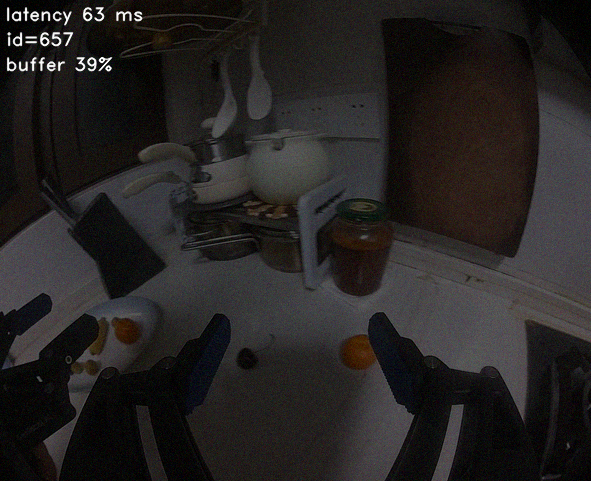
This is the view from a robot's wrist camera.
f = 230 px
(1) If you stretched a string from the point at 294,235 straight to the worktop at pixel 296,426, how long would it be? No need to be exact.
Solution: ~0.30 m
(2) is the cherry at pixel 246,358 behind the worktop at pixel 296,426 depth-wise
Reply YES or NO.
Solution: YES
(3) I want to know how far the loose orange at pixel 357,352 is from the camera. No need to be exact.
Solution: ~0.25 m
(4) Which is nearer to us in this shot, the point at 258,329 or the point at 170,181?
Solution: the point at 258,329
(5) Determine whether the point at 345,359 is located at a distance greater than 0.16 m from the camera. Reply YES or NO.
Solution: YES
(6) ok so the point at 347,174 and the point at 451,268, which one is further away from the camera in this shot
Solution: the point at 347,174
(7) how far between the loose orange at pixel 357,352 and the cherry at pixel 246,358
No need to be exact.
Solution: ~0.14 m
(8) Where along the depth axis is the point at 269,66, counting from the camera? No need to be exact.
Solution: ~0.41 m
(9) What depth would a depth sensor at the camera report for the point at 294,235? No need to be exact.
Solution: ~0.40 m
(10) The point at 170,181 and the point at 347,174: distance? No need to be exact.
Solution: ~0.37 m
